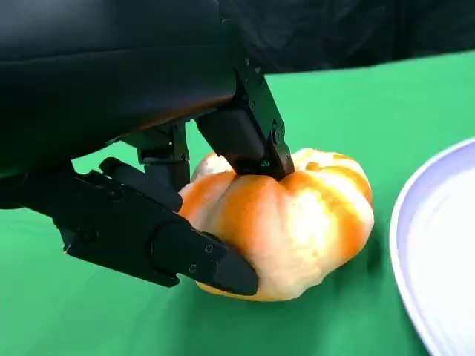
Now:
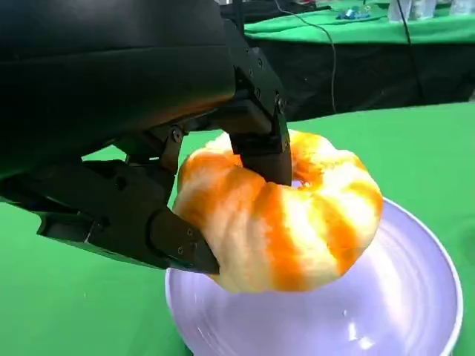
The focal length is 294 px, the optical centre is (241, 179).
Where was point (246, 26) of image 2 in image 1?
out of view
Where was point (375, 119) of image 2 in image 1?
out of view
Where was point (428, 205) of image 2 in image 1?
out of view
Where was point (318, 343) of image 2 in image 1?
out of view
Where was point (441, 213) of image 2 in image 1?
out of view
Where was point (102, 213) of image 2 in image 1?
on the gripper
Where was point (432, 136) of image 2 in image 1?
out of view
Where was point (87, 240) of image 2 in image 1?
on the gripper
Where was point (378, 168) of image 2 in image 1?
out of view
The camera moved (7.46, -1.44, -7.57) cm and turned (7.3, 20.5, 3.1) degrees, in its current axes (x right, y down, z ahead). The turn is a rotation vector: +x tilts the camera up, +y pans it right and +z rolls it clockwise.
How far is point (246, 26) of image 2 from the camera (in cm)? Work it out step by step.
In image 1: out of view, so can't triangulate
Depth by eye ≈ 78.6 cm
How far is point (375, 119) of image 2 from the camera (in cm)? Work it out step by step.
In image 1: out of view, so can't triangulate
Depth by eye ≈ 45.7 cm
